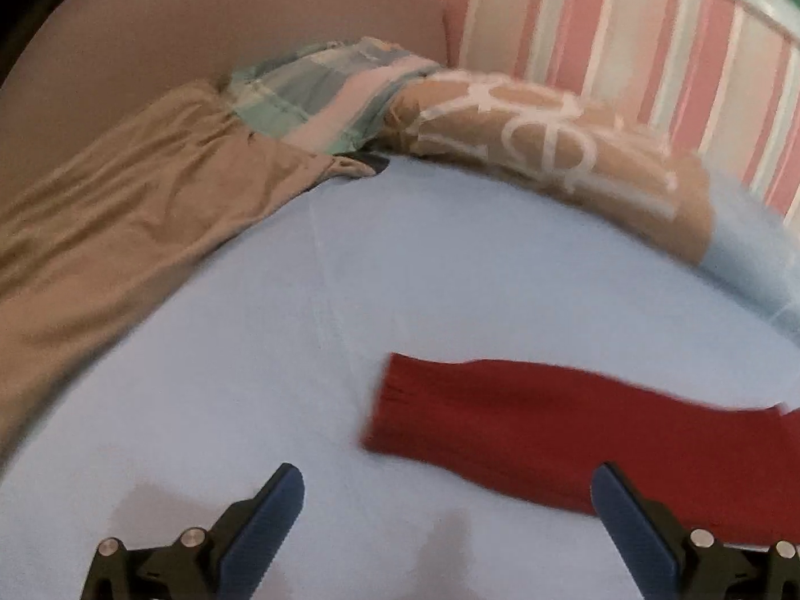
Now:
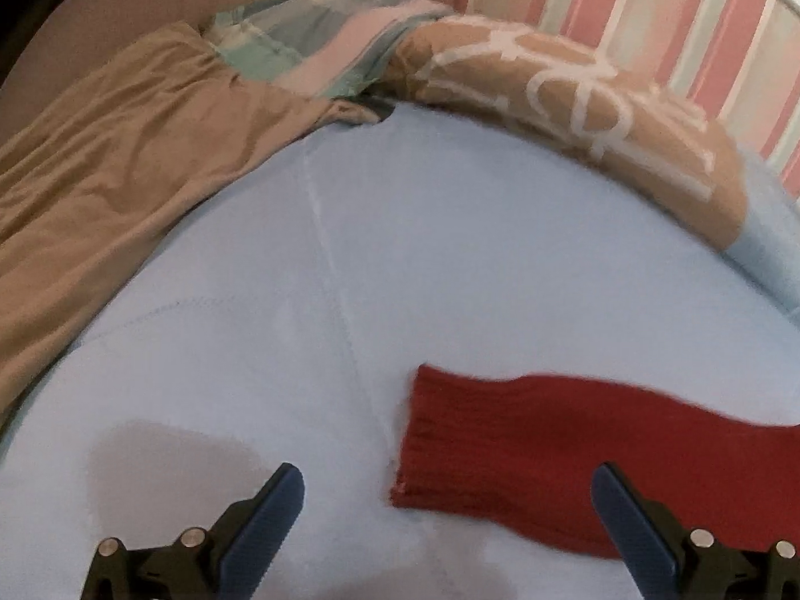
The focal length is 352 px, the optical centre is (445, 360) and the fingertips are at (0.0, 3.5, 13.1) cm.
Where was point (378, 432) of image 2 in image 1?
[361, 409]
